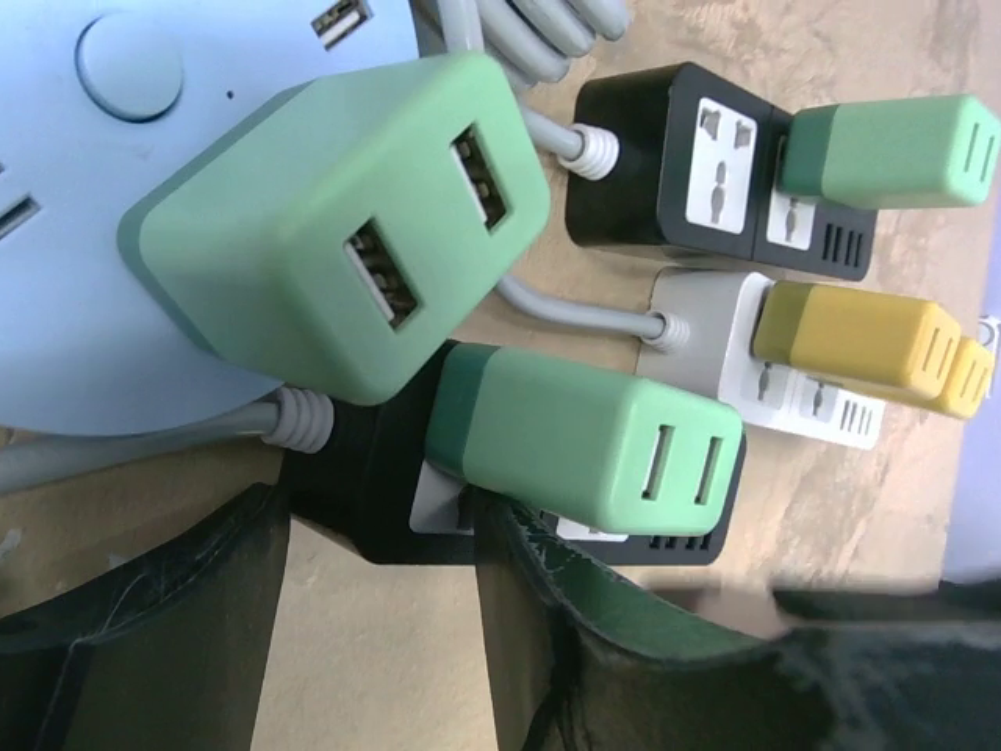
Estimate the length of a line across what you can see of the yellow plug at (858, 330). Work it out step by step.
Physical size ≈ 2.8 cm
Endpoints: (842, 384), (870, 291)
Apparent size = √((870 − 842)² + (384 − 291)²) = 97 px
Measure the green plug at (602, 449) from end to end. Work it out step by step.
Physical size ≈ 5.7 cm
Endpoints: (433, 407), (729, 481)
Apparent size = √((729 − 433)² + (481 − 407)²) = 305 px
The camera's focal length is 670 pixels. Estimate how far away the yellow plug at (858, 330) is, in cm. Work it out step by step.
Distance from the camera = focal length × physical size / apparent size = 670 × 2.8 / 97 = 19.3 cm
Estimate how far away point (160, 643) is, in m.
0.07
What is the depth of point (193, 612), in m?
0.08
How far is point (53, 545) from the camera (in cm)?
12.6
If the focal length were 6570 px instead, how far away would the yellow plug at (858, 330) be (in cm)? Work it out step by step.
Distance from the camera = focal length × physical size / apparent size = 6570 × 2.8 / 97 = 189.6 cm
